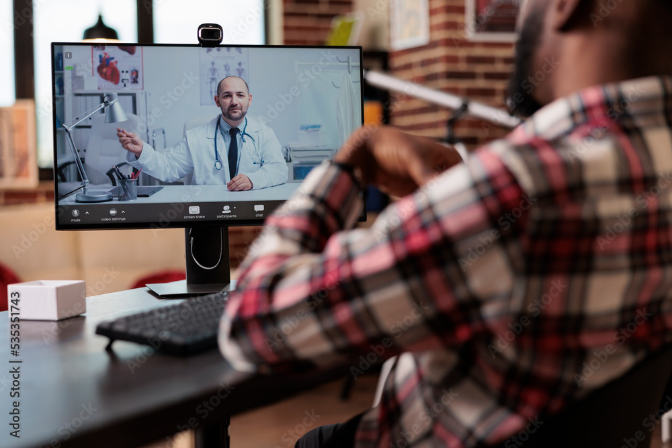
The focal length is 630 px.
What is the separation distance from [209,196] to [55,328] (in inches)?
17.1

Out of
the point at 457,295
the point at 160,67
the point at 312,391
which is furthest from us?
the point at 312,391

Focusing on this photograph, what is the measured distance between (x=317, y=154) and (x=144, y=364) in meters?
0.71

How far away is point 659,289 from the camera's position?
0.61 m

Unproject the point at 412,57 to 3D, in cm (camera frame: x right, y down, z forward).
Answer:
(43, -94, 356)

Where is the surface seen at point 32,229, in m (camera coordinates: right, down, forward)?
(-1.45, 0.03, 3.03)

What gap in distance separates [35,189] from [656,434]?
131 inches

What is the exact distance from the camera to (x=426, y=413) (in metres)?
0.65

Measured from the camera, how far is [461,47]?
336 centimetres

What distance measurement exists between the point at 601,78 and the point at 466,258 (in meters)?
0.25

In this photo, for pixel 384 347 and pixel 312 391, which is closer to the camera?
pixel 384 347

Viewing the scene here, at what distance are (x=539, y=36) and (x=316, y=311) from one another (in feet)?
1.22

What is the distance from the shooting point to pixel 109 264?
3158 millimetres

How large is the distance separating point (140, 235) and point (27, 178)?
0.93 metres

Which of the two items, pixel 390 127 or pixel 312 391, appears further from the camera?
pixel 312 391

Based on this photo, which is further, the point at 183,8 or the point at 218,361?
the point at 183,8

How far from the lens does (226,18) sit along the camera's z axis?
400 cm

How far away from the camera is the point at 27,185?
142 inches

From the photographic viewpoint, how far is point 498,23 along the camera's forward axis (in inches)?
133

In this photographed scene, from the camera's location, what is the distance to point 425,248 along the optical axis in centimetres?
53

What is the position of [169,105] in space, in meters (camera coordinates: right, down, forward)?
(-0.33, -0.24, 1.27)

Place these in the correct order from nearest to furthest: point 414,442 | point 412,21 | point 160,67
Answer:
1. point 414,442
2. point 160,67
3. point 412,21

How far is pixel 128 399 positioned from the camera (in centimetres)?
60
